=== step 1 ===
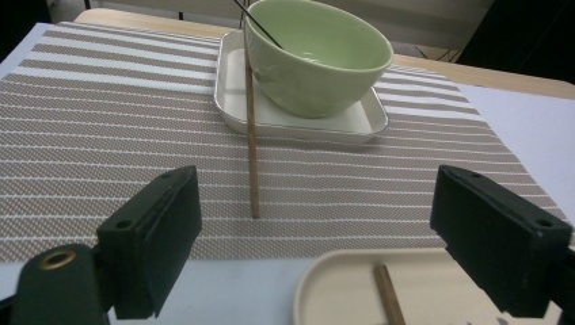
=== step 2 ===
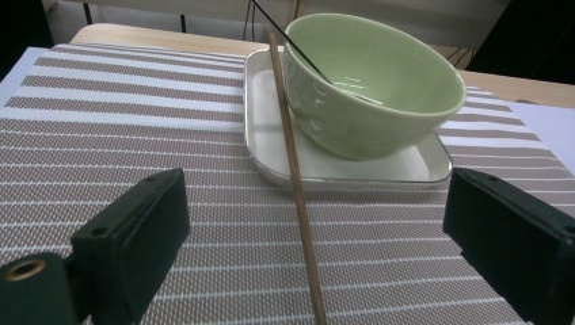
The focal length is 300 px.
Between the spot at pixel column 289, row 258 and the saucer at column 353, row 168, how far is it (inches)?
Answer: 3.2
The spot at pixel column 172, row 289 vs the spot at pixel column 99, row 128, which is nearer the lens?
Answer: spot at pixel column 172, row 289
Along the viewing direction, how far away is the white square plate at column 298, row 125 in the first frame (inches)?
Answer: 9.9
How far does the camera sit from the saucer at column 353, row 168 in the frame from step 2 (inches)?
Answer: 8.2
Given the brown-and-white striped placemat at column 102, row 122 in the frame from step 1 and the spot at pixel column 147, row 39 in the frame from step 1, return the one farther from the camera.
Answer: spot at pixel column 147, row 39 in the frame from step 1
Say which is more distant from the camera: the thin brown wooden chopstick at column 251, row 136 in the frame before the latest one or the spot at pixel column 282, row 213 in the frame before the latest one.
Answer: thin brown wooden chopstick at column 251, row 136 in the frame before the latest one
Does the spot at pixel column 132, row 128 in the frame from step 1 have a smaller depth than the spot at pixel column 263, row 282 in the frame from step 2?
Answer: no
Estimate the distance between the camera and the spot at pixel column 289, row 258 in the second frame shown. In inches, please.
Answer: 6.3
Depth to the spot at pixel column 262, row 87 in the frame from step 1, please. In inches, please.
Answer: 9.8
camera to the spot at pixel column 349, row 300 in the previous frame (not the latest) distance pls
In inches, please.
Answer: 6.3
